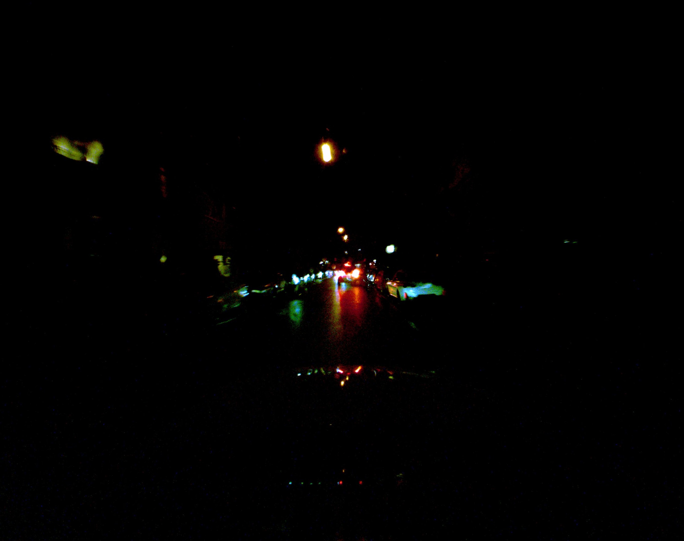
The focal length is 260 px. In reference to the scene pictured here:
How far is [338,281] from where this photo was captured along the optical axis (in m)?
23.1

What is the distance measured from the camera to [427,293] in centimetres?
998

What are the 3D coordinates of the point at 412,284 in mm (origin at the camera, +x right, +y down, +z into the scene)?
(2583, 585, 10080)

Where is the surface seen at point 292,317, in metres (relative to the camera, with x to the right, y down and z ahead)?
(-1.84, 1.62, 8.61)

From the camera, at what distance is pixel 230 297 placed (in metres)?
9.51

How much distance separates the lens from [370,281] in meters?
20.7

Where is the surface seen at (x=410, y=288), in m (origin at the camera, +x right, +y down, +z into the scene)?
(2.52, 0.77, 10.08)

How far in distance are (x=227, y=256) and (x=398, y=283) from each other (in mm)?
14072

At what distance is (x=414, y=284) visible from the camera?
10087 mm

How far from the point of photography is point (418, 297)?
33.0 ft

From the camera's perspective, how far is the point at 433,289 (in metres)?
10.0

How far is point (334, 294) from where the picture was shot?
612 inches

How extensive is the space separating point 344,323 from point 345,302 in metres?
4.49

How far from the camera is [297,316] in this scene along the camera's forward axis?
29.4 feet

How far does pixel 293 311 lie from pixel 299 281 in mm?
5813
